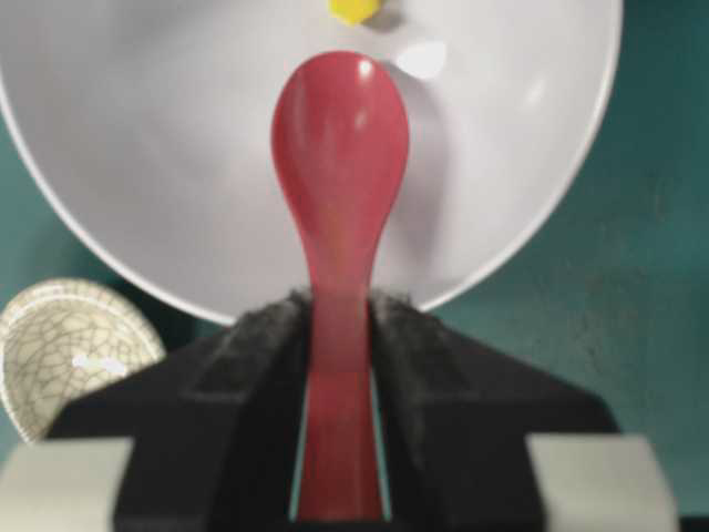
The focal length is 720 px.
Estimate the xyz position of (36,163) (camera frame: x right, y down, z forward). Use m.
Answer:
(-0.081, -0.029, 0.186)

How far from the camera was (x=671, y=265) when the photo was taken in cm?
24.8

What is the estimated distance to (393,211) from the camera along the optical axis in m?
0.223

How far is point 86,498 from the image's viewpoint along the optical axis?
0.229 ft

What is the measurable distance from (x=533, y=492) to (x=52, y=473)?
49 millimetres

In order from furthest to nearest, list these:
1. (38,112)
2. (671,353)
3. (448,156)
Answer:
(671,353) → (448,156) → (38,112)

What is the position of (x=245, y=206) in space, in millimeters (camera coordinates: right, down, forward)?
(-33, -22, 225)

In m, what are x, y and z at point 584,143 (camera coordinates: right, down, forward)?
(0.057, -0.033, 0.176)

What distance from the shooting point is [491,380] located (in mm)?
95

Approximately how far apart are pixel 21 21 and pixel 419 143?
117mm

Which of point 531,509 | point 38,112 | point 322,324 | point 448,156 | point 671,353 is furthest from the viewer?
point 671,353

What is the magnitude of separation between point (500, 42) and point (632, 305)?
0.347 feet

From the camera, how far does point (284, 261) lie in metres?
0.216

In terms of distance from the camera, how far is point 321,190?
0.177 m

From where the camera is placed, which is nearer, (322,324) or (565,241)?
(322,324)

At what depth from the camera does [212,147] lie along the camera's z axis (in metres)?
0.228

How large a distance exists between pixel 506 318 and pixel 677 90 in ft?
0.309

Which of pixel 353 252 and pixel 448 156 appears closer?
pixel 353 252

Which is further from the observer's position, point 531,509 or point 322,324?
point 322,324

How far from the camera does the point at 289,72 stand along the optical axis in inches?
9.11

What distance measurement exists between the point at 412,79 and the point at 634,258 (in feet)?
0.324

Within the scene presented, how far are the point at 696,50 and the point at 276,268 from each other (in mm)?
150

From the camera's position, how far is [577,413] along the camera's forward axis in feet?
0.273
